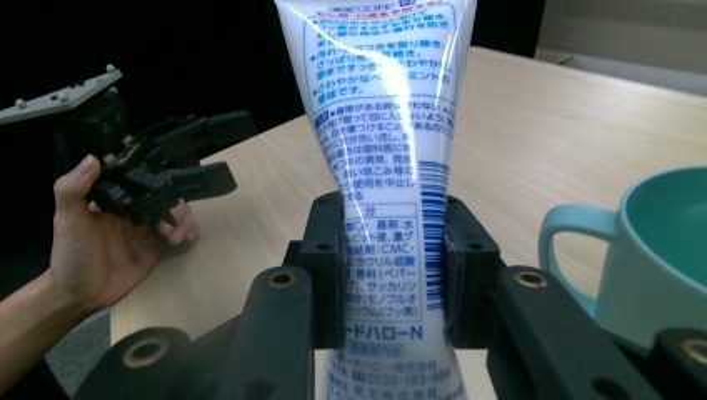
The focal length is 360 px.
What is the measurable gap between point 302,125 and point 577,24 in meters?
1.32

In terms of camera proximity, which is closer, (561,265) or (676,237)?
(676,237)

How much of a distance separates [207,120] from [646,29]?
1.44 metres

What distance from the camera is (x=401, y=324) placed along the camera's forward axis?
84 millimetres

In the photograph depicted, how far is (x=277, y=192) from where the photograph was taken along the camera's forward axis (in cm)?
39.3

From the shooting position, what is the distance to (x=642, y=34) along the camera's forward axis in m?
1.17

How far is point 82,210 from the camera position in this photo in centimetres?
26.3

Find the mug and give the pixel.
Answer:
(651,250)

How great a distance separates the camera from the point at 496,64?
21.15 inches

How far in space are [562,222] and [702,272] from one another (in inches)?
3.37

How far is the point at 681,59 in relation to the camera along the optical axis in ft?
3.70

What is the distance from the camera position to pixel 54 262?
0.27 m

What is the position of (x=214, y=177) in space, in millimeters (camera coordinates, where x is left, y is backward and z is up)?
(94, -246, 15)

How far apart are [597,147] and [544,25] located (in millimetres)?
1347

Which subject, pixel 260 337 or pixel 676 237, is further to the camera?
pixel 676 237

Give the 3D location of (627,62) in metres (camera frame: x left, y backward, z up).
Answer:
(-0.957, -1.251, 0.478)

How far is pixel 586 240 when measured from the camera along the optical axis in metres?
0.27

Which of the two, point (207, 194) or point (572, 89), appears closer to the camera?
point (207, 194)
